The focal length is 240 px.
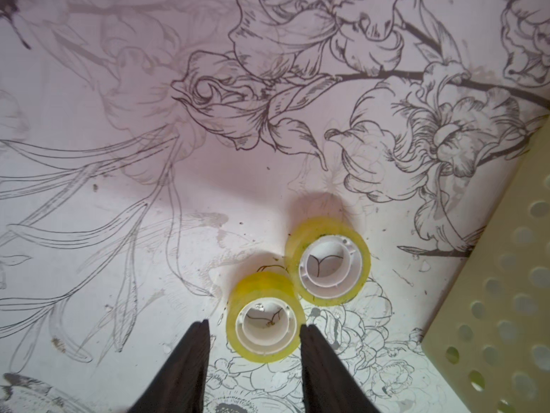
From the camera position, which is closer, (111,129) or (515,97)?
(111,129)

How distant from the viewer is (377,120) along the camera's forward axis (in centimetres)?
13.9

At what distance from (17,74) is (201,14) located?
97 millimetres

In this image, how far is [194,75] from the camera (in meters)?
0.120

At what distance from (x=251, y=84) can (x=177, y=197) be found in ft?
0.234

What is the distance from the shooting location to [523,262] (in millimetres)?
133

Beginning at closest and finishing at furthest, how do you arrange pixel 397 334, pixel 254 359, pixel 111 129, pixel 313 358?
pixel 313 358 < pixel 111 129 < pixel 254 359 < pixel 397 334

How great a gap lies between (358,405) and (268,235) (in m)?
0.091

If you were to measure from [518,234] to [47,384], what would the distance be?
0.298 meters

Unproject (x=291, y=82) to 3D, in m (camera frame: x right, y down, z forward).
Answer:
(0.008, -0.062, 0.128)

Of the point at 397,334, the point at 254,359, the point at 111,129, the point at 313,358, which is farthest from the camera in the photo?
the point at 397,334

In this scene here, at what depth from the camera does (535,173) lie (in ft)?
0.472

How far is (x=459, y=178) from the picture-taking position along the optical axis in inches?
6.05

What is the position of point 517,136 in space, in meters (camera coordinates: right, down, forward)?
(0.142, -0.039, 0.153)

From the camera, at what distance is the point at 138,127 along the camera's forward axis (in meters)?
0.122

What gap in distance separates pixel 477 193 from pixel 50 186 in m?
0.251

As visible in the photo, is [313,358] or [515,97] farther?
[515,97]

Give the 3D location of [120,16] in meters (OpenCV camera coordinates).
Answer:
(-0.076, -0.088, 0.109)

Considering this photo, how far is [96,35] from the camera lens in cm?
11.0

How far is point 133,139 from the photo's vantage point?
123 millimetres

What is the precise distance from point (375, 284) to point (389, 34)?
0.136 m

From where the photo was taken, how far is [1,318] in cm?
13.4
